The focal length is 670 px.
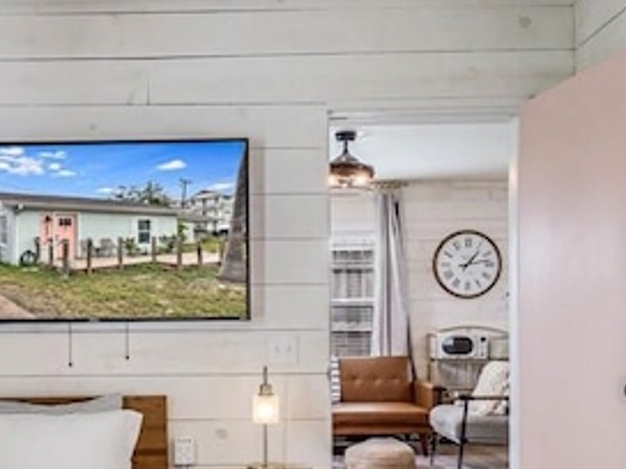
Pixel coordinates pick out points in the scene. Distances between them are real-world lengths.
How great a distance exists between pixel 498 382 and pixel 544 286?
10.4ft

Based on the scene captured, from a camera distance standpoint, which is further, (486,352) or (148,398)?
(486,352)

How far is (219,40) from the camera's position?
2.91 metres

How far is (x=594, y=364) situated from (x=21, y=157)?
2.31 m

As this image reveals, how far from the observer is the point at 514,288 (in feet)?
9.87

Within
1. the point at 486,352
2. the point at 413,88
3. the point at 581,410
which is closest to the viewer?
the point at 581,410

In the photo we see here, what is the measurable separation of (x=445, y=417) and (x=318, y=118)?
3417mm

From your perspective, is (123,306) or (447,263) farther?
(447,263)

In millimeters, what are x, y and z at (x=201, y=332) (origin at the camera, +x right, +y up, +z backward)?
(-474, -413, -2757)

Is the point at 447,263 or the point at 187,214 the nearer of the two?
the point at 187,214

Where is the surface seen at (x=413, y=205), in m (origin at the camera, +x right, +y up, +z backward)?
(0.94, 0.24, -6.82)

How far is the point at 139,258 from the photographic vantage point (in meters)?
2.72

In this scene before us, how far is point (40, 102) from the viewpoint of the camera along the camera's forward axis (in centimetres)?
280

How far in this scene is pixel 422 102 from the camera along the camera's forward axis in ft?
9.77

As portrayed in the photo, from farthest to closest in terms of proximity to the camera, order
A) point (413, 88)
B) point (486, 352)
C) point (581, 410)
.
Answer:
point (486, 352) → point (413, 88) → point (581, 410)

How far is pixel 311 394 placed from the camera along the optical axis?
2784 mm

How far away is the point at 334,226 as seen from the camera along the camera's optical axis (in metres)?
6.78

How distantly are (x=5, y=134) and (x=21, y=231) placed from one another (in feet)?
1.39

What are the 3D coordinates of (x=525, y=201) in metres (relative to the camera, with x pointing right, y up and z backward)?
(0.85, 0.12, -2.92)

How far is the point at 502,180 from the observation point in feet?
22.6

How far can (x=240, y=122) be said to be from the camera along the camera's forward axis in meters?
2.88

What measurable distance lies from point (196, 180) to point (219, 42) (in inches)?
23.3

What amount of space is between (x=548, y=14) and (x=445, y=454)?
3916 millimetres
